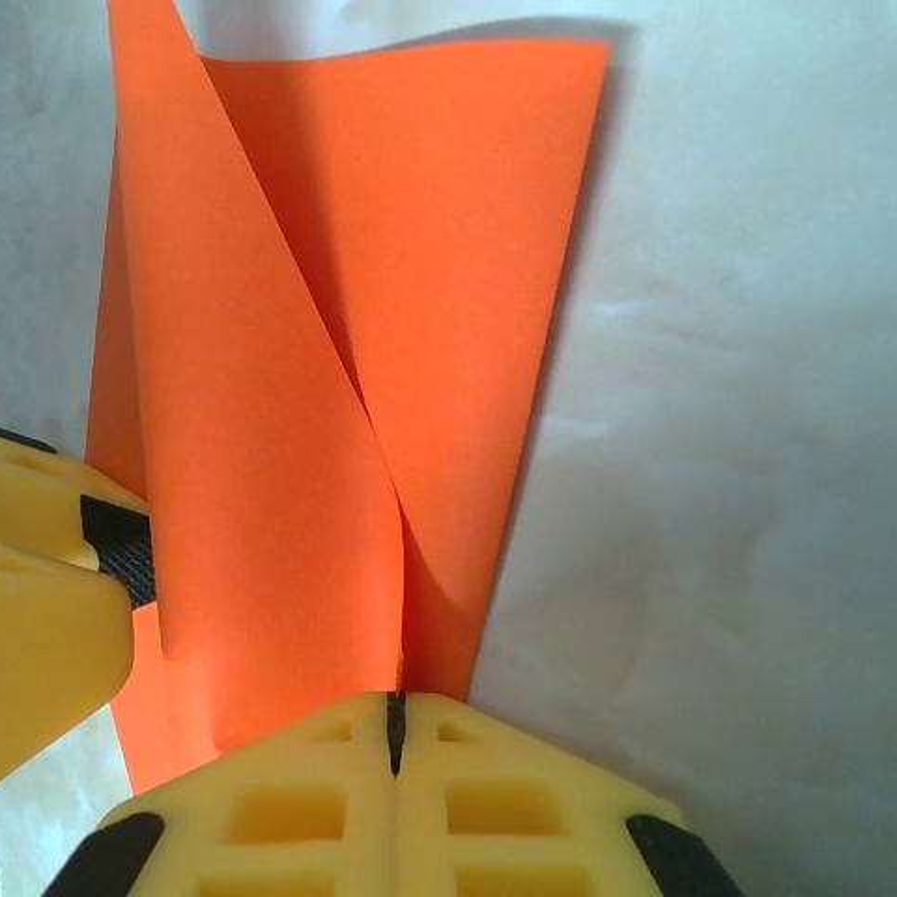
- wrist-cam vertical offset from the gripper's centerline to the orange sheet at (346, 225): 58 mm up.
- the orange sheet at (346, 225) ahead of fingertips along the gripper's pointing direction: 30 mm.
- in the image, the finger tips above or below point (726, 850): Above.
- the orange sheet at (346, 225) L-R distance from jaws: 7 mm to the left.
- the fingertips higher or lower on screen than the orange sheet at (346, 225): Lower.
